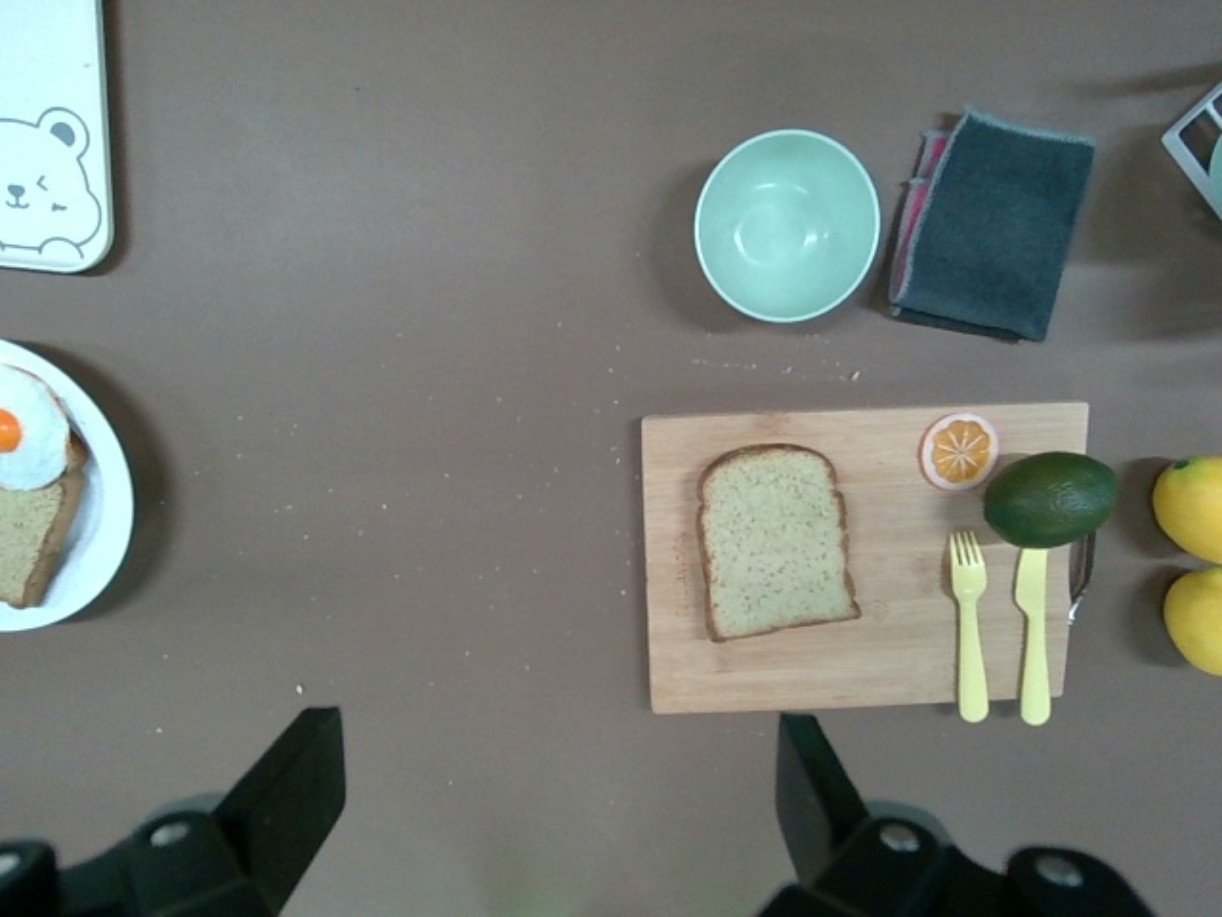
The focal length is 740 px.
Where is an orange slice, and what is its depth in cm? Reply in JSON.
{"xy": [961, 447], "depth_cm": 54.0}
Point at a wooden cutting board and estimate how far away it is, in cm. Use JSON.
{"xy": [884, 658], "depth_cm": 57.9}
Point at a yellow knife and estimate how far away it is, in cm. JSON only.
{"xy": [1033, 558], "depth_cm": 55.6}
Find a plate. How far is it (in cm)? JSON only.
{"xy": [100, 535], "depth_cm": 55.2}
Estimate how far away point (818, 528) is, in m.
0.54
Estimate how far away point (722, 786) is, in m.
0.62
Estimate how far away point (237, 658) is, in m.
0.60
